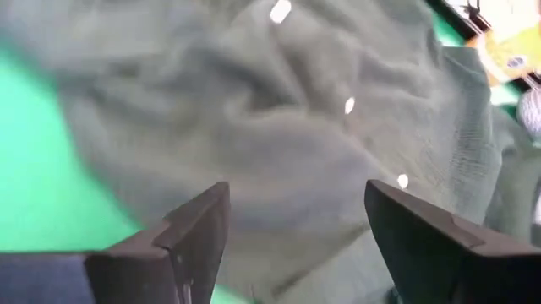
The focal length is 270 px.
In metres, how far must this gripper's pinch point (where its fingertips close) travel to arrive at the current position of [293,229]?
0.104

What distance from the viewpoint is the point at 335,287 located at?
201 mm

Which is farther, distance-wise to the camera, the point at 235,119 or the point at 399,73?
the point at 399,73

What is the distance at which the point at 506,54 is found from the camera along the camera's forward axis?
1.262ft

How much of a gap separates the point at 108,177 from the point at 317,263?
0.508 ft

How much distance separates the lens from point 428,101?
0.326 m

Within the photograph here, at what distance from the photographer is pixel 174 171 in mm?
184

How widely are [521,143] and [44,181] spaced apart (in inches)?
22.73

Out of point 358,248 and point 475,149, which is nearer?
point 358,248

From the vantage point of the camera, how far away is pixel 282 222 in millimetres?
205

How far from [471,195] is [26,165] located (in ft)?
1.302

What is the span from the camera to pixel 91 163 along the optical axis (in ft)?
0.534

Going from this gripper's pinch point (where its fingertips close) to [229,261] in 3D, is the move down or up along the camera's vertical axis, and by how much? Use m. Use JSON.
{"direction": "down", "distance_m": 0.054}

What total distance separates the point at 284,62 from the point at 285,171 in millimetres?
95

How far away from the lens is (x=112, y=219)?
159mm

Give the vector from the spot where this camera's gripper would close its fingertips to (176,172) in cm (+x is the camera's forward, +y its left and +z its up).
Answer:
(7.5, 7.4, 0.5)

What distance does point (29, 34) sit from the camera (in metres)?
0.168

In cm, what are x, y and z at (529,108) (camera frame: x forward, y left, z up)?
(43.0, -40.8, 6.9)

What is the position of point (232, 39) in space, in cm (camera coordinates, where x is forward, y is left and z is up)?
(21.9, 3.1, 9.0)

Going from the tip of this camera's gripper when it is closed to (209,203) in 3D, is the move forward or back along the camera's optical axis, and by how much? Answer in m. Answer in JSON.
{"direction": "back", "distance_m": 0.026}

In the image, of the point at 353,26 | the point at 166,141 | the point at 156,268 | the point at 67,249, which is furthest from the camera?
the point at 353,26

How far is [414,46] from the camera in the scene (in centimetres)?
34.9

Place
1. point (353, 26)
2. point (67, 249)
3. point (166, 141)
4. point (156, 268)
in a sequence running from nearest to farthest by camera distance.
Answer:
point (156, 268) < point (67, 249) < point (166, 141) < point (353, 26)

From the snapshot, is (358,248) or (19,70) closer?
(19,70)

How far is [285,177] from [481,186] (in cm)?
26.2

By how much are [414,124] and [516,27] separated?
23.7 cm

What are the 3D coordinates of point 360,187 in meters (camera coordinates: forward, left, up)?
(0.227, -0.074, -0.029)
